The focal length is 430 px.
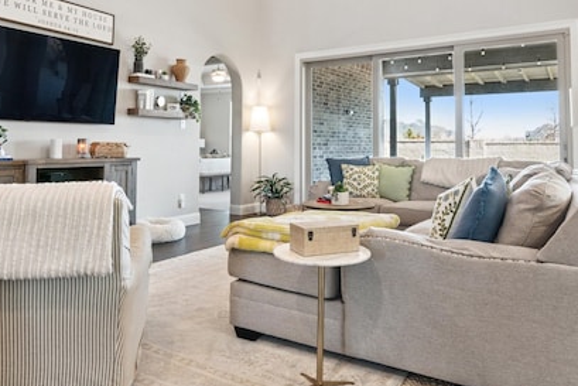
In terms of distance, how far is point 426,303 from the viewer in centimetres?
174

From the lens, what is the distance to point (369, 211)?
4.37 meters

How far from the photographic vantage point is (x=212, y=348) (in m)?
2.22

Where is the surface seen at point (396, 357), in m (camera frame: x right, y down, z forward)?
(0.45, 0.68, 1.86)

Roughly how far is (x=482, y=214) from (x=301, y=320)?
0.95 m

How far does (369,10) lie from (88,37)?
3494 mm

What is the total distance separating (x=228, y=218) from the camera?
632 cm

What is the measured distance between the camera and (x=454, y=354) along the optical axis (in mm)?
1718

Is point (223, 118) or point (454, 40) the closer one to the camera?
point (454, 40)

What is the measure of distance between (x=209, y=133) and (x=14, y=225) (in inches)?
453

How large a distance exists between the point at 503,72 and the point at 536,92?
0.42 metres

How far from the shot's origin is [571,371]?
60.0 inches

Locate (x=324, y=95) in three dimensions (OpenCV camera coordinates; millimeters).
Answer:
(532, -1466, 6401)

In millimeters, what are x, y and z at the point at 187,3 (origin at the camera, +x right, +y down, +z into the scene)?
(-1334, -2495, 5581)

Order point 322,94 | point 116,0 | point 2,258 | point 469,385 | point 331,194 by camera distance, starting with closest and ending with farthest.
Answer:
point 2,258 < point 469,385 < point 331,194 < point 116,0 < point 322,94

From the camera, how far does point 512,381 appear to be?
1.62 meters

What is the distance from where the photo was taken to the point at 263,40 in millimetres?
6714

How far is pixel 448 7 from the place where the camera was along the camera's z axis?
16.7ft

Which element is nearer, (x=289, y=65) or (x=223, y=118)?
(x=289, y=65)

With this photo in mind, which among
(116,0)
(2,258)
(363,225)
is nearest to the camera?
(2,258)

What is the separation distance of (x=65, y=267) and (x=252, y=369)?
96 centimetres

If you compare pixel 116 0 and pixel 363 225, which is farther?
pixel 116 0

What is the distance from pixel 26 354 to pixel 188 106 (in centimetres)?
430
